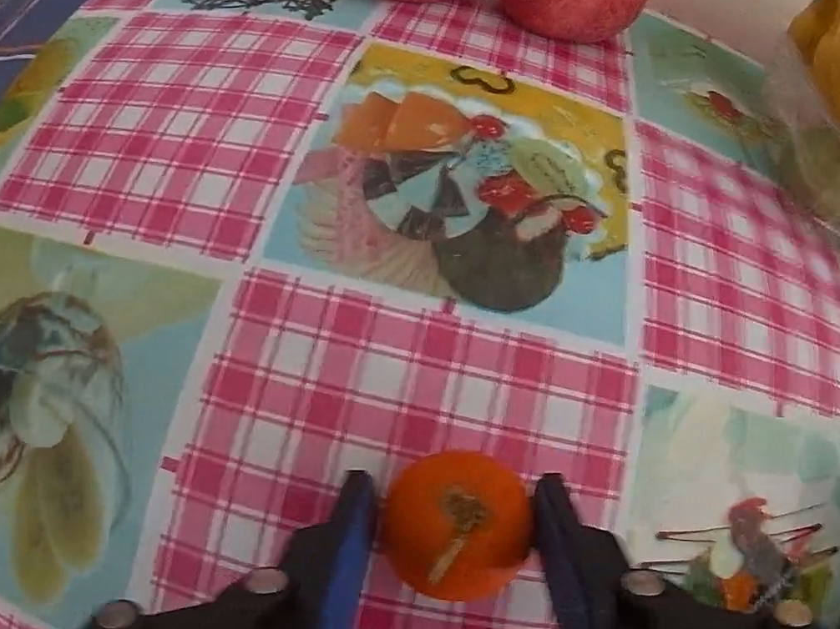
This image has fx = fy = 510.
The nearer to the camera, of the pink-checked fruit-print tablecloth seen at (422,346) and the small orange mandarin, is the small orange mandarin.
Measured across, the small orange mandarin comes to 0.03 m.
